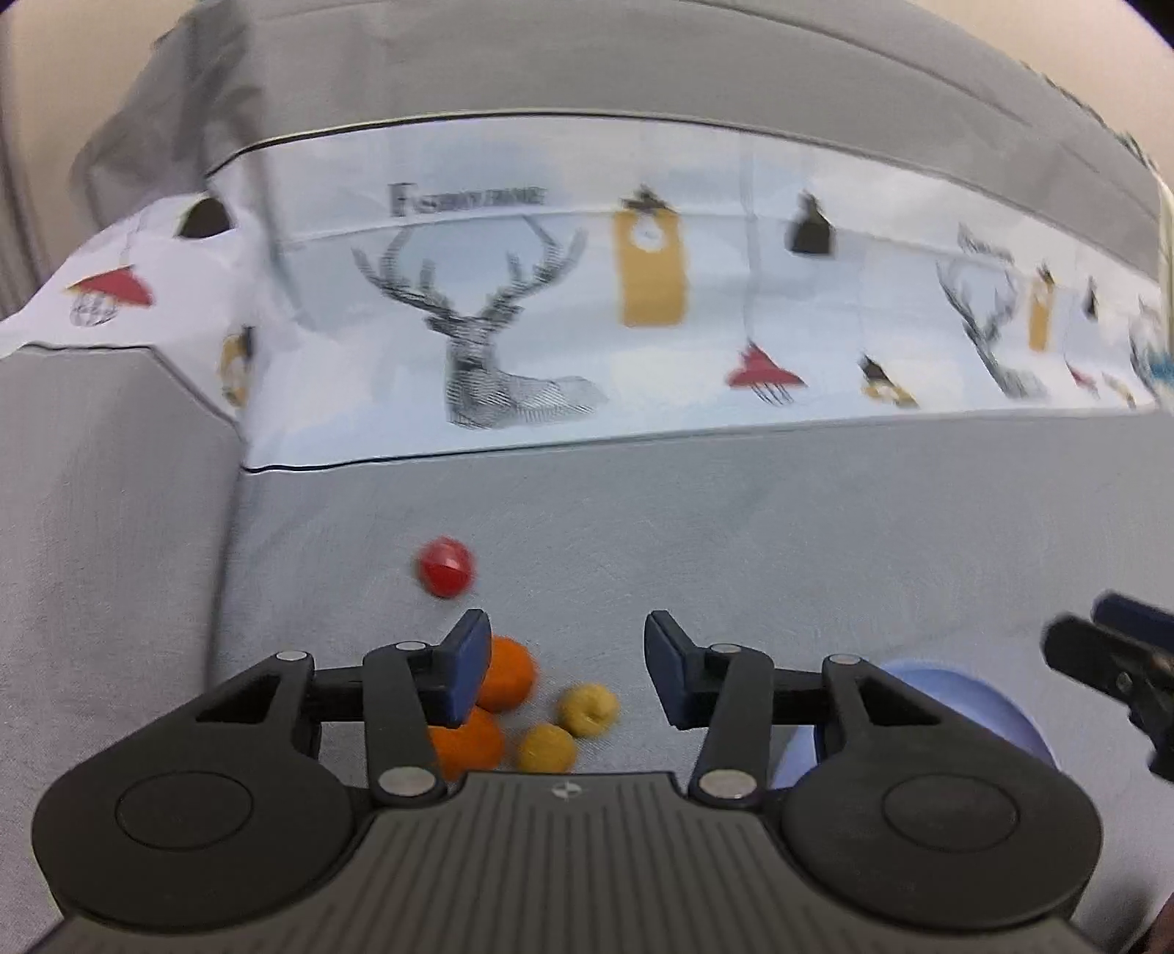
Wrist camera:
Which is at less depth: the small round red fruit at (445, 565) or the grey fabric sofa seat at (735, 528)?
the small round red fruit

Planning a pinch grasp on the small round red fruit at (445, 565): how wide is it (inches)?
1.3 in

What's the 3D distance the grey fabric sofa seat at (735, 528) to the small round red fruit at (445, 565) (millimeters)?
189 mm

